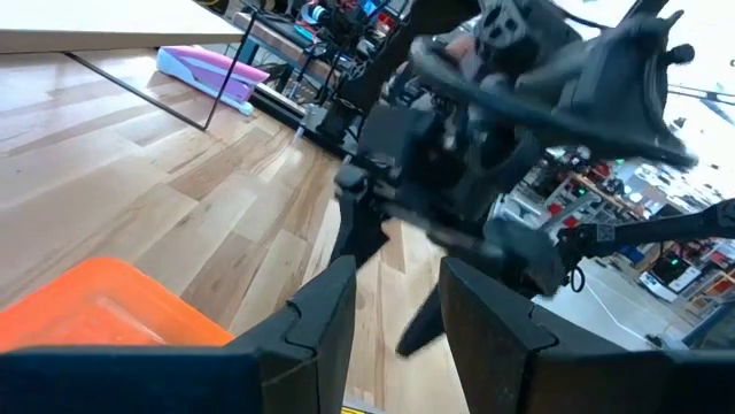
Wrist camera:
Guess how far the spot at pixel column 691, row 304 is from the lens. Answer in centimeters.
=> 400.3
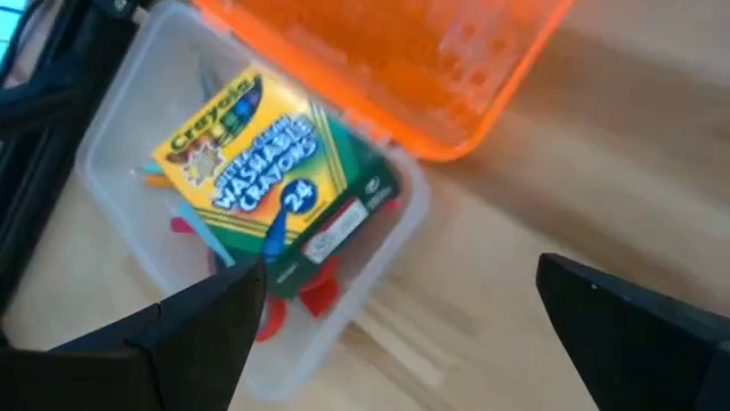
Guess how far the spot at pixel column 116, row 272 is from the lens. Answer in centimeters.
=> 27.4
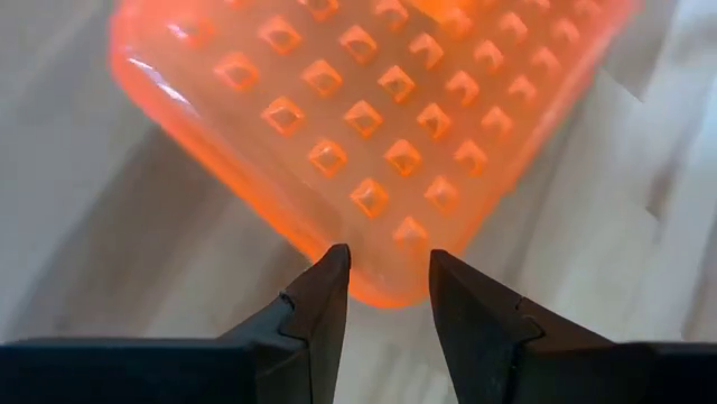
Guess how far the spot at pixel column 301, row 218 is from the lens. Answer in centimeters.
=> 13.4
